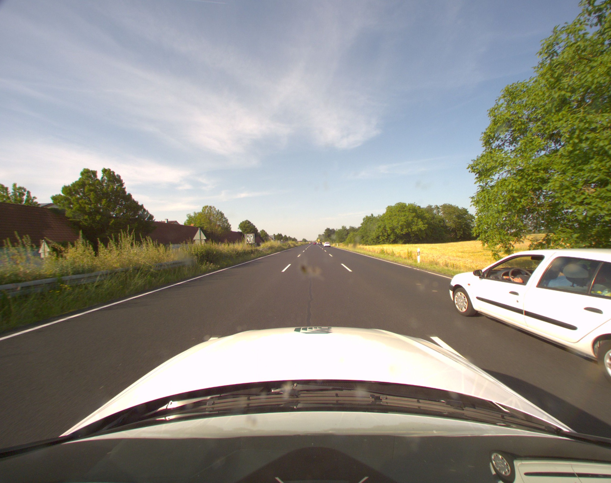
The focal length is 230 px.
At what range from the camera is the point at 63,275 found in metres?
6.11

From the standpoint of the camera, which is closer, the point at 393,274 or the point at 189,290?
the point at 189,290

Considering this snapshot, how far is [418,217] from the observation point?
56813 mm

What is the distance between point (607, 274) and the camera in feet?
8.09

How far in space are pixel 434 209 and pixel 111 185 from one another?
8079 centimetres

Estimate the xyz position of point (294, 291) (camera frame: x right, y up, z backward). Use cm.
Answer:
(-47, -155, -705)

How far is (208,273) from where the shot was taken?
37.4ft

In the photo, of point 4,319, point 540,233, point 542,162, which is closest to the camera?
point 4,319

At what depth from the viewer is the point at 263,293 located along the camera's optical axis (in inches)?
271

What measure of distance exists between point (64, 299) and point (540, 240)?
625 inches

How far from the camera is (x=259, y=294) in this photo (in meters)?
6.63

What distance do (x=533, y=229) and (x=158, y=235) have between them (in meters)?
46.3

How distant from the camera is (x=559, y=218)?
341 inches

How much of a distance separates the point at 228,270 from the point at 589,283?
12519mm

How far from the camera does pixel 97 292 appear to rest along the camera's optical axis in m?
6.32

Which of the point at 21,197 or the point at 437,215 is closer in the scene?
the point at 21,197

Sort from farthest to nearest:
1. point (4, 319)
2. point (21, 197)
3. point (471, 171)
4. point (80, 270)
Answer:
point (21, 197) > point (471, 171) > point (80, 270) > point (4, 319)

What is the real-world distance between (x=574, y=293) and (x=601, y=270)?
36 centimetres

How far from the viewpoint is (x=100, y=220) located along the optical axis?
83.8 ft

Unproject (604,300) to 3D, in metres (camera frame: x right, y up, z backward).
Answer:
(3.11, -0.63, -2.41)

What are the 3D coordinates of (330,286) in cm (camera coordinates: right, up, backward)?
(69, -154, -767)

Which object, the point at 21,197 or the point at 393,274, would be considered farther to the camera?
the point at 21,197

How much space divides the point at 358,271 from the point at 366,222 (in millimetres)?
69500
